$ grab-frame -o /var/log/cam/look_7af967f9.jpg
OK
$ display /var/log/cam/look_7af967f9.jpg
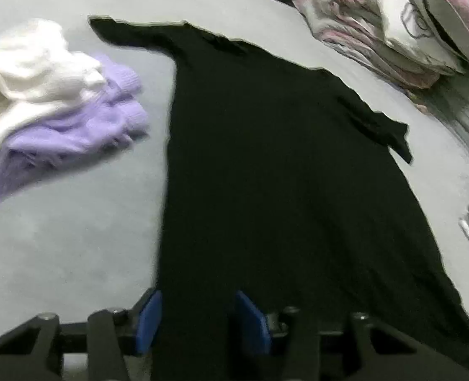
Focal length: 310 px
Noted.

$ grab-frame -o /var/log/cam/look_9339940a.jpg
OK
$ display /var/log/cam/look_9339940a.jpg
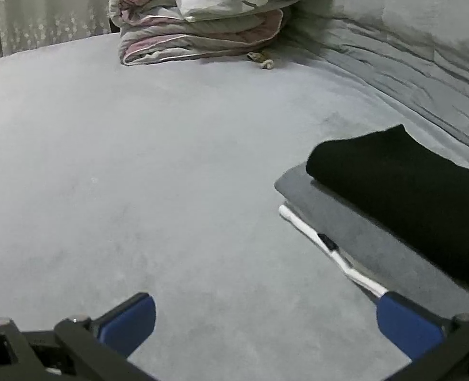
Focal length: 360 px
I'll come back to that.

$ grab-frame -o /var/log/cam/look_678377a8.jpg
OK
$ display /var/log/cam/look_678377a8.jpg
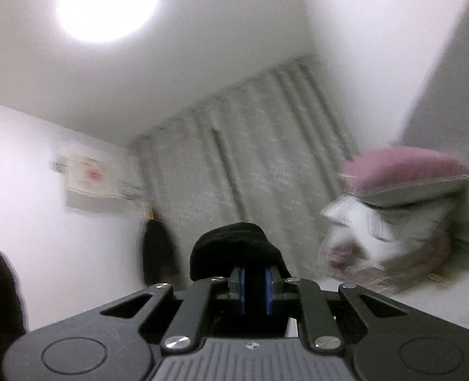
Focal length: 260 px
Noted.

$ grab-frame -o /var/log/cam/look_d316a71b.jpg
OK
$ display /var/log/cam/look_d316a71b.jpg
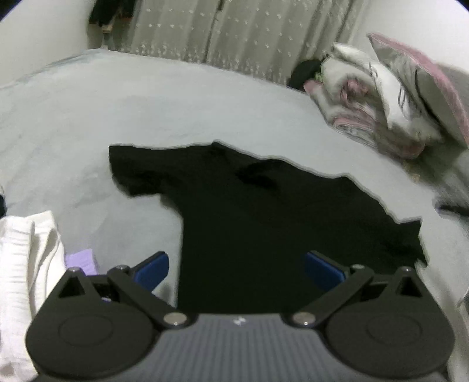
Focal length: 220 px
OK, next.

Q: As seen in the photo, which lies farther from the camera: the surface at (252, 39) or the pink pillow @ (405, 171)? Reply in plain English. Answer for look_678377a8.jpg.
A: That's the surface at (252, 39).
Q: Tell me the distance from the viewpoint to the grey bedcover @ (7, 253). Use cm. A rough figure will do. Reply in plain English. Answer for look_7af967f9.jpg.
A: About 15 cm from the camera.
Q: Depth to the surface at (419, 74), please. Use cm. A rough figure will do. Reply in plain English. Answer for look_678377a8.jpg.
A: Looks like 79 cm.
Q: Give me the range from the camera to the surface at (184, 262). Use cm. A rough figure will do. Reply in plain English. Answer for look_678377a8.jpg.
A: It's 290 cm away.
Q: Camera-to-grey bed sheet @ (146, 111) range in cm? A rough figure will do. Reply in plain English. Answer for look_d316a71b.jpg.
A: Depth: 42 cm.
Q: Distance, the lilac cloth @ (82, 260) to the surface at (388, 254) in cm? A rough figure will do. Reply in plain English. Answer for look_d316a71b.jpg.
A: I get 39 cm.
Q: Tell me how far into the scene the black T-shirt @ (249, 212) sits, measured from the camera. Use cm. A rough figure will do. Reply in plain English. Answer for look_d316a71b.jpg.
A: 27 cm or so.
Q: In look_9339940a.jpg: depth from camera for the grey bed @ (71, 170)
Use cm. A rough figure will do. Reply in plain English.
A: Roughly 47 cm from the viewpoint.
